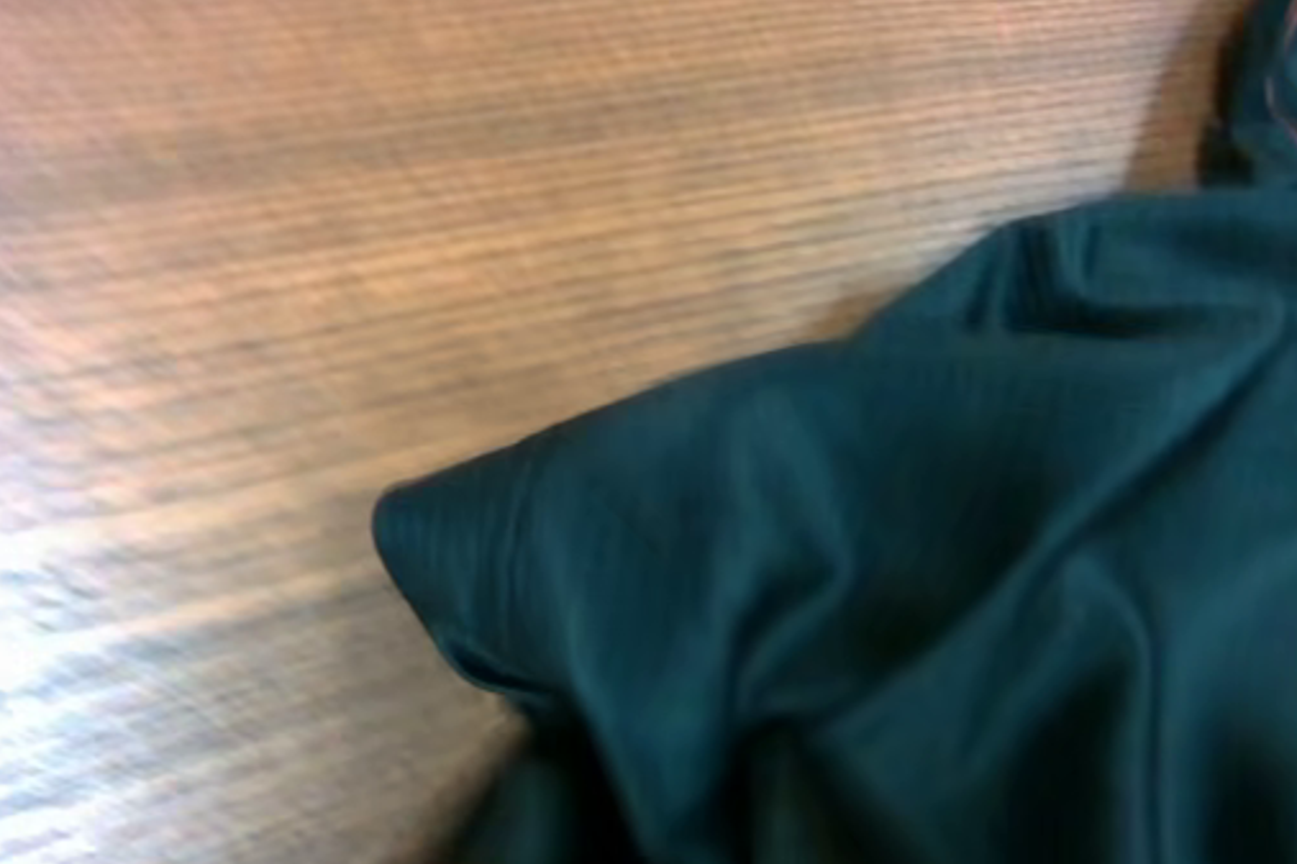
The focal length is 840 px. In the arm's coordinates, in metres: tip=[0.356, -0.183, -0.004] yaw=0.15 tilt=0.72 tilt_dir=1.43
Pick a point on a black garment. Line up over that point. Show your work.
Black garment: at (967, 611)
Spot straight below the gripper: (661, 752)
Error right in the image ≈ 0.044 m
Error up in the image ≈ 0.017 m
Image right, in the arm's axes = (cos(yaw), sin(yaw)) = (cos(0.15), sin(0.15)) = (0.989, 0.149)
Image up, in the arm's axes = (-sin(yaw), cos(yaw)) = (-0.149, 0.989)
Move = error right × image right + error up × image up = 0.044 × (0.989, 0.149) + 0.017 × (-0.149, 0.989) = (0.041, 0.023) m
Target = tip + move = (0.356, -0.183) + (0.041, 0.023) = (0.397, -0.160) m
Length of the move = √(0.041² + 0.023²) = 0.047 m
Lined up already (within 0.02 m)? 0.047 ≥ 0.02, so no
